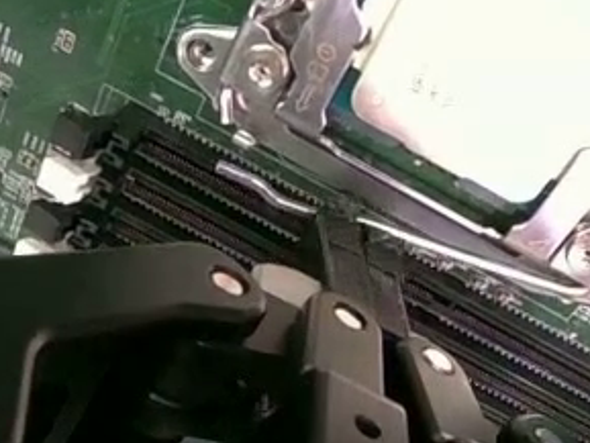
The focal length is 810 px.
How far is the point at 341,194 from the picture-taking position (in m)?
0.16

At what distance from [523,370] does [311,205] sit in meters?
0.06

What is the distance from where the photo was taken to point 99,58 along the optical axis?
6.37 inches

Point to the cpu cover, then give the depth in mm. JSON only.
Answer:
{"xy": [315, 37], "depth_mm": 145}

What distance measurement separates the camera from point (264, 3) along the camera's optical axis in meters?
0.14

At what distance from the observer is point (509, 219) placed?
155mm

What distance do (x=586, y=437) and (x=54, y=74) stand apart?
0.14 meters

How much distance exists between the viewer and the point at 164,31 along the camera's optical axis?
6.18 inches

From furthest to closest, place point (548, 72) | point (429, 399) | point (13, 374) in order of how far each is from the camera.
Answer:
point (548, 72) → point (429, 399) → point (13, 374)

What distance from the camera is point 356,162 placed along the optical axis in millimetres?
155

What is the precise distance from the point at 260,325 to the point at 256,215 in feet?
0.18

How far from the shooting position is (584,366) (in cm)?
16.7

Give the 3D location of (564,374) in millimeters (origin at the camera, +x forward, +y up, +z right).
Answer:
(169, -32, 57)

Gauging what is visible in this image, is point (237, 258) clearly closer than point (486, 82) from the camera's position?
No

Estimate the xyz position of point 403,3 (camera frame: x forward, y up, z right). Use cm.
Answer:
(13.9, 3.6, 1.8)

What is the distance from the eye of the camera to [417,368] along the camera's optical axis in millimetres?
117

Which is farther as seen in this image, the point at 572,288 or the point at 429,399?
the point at 572,288

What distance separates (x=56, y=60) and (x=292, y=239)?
59 mm
